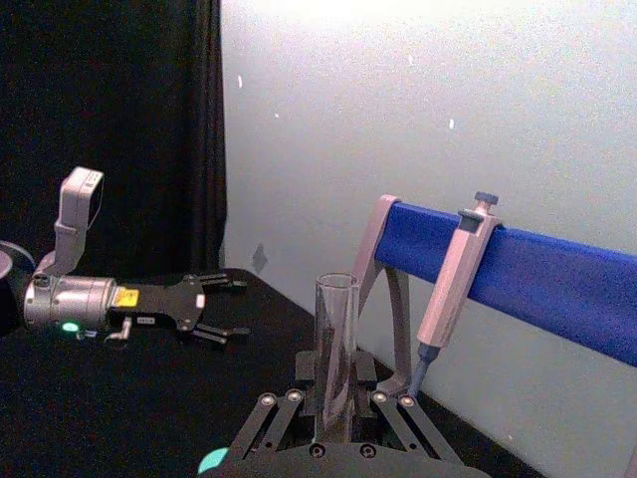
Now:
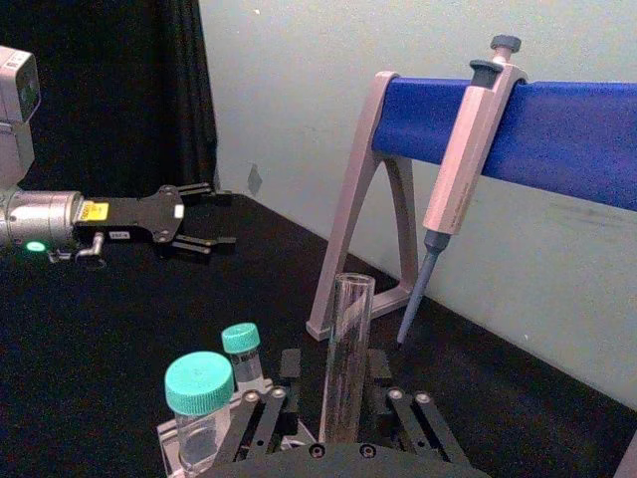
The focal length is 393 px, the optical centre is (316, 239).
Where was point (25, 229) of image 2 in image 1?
[65, 311]
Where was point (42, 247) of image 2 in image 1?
[75, 328]
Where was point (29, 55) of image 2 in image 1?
[100, 175]
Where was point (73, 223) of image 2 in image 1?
[107, 308]
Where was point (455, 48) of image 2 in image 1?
[447, 175]
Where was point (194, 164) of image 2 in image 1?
[203, 240]
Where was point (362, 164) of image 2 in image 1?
[366, 270]
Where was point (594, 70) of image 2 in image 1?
[559, 212]
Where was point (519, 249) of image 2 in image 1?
[502, 354]
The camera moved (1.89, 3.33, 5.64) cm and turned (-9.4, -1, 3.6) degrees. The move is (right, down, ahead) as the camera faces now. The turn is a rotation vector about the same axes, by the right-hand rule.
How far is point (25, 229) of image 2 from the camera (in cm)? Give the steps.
Same point in image 1: (65, 311)
Lens distortion: small
Corrected for the turn = (65, 311) rotated by (9.4, 1, -3.6) degrees = (82, 260)
Disparity in x = 82 - 25 = 57 px
Pixels from centre = 82 - 316 = -234 px
Depth = (focal length × move right - pixels from centre × move ahead) / disparity = (393 × 1.89 - (-234) × 5.64) / 57 = (742.77 - (-1319.76)) / 57 = 2062.53 / 57 = 36.2 cm
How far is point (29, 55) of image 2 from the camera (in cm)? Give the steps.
Same point in image 1: (100, 175)
Lens distortion: small
Corrected for the turn = (100, 175) rotated by (9.4, 1, -3.6) degrees = (95, 122)
Disparity in y = 122 - 55 = 67 px
Pixels from centre = 122 - 239 = -117 px
Depth = (focal length × move down - pixels from centre × move ahead) / disparity = (393 × 3.33 - (-117) × 5.64) / 67 = (1308.69 - (-659.88)) / 67 = 1968.57 / 67 = 29.4 cm
